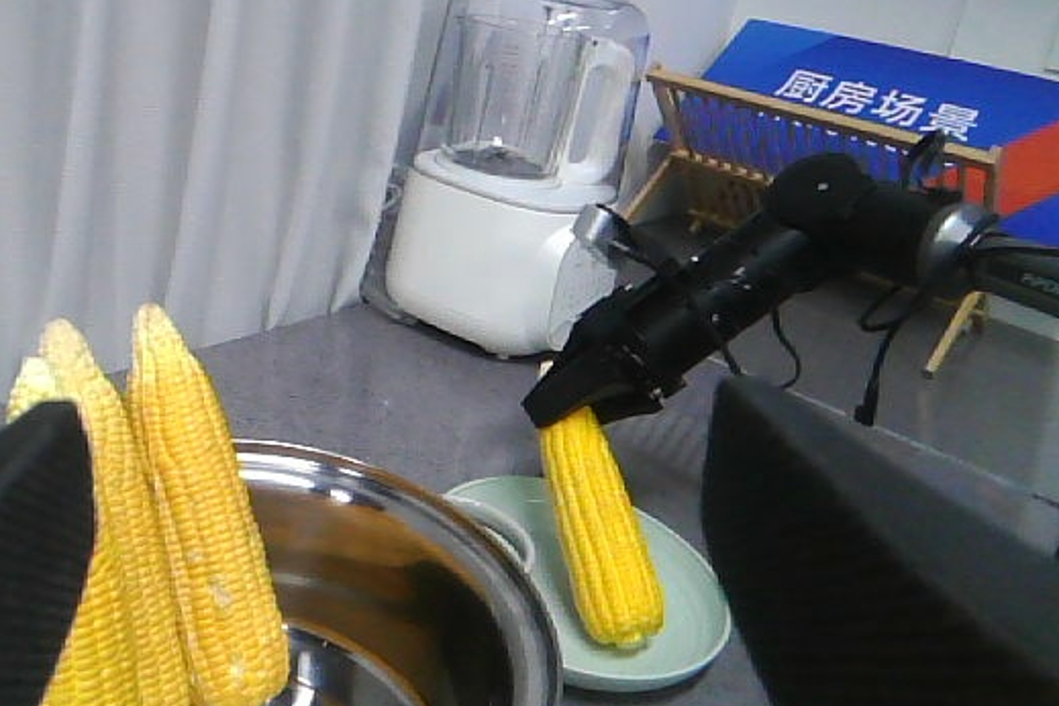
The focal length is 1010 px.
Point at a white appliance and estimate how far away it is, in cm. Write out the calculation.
Position in the image: (539, 60)
Endpoints: (419, 145), (616, 188)
Size in the image = √((616 - 419)² + (188 - 145)²) = 202 px
True size ≈ 21.2 cm
Distance from the camera = focal length × true size / size in the image = 1010 × 21.2 / 202 = 106.0 cm
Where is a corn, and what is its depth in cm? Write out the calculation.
Position in the image: (613, 572)
Endpoints: (561, 542), (637, 517)
Size in the image = √((637 - 561)² + (542 - 517)²) = 80 px
True size ≈ 4.9 cm
Distance from the camera = focal length × true size / size in the image = 1010 × 4.9 / 80 = 61.9 cm
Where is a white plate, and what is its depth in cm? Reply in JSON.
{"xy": [698, 623], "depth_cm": 63.8}
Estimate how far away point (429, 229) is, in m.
1.007
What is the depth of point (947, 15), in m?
1.441
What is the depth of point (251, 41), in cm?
84.3
